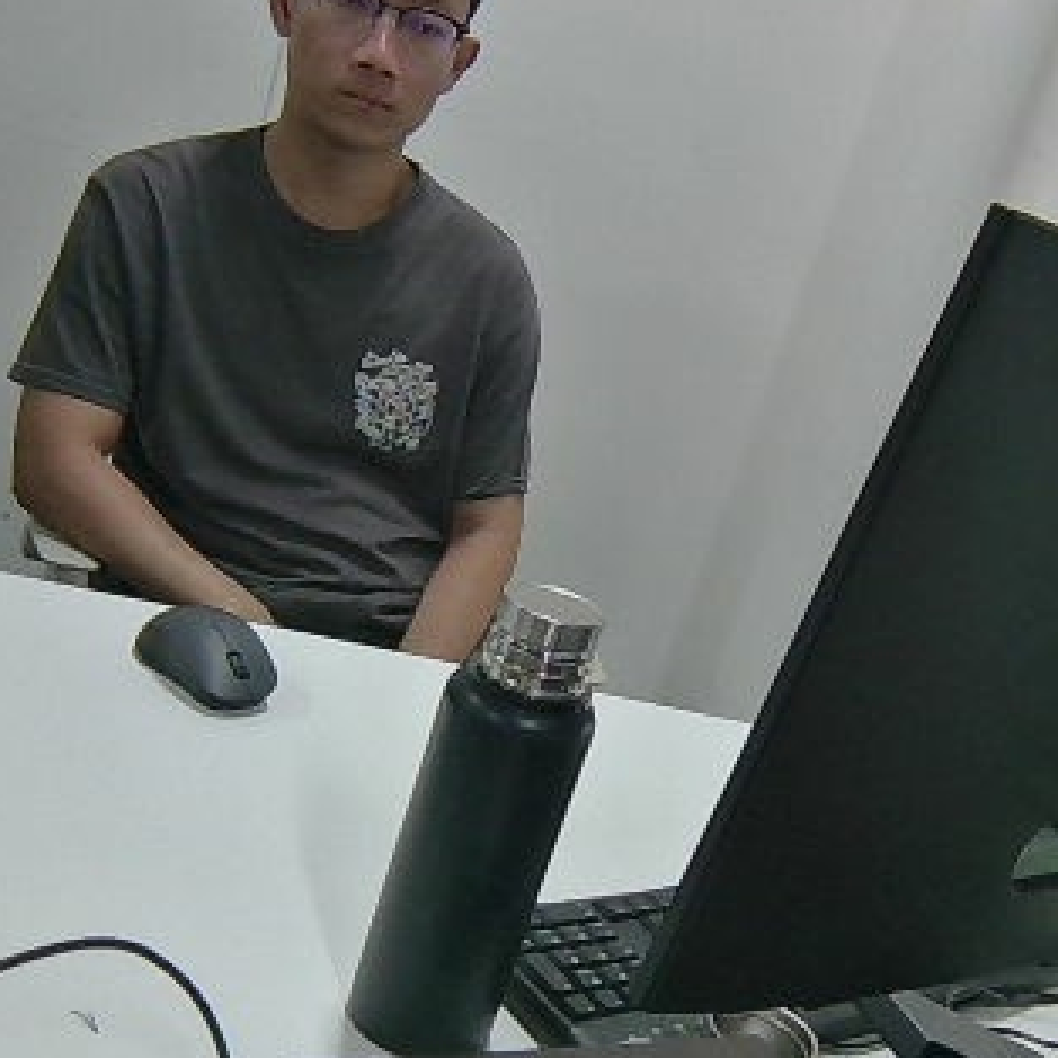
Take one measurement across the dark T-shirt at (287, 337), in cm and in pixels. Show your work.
Real size ~ 45.4 cm
Edges: (97, 177), (474, 495)
Apparent size = sqrt((474 - 97)**2 + (495 - 177)**2) = 493 px
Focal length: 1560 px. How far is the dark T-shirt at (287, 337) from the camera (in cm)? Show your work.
Distance = focal length * real size / apparent size = 1560 * 45.4 / 493 = 143.7 cm
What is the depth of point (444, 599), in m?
1.577
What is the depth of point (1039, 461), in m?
0.541
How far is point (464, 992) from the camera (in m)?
0.722
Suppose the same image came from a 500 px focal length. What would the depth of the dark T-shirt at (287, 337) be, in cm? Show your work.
Distance = focal length * real size / apparent size = 500 * 45.4 / 493 = 46.0 cm
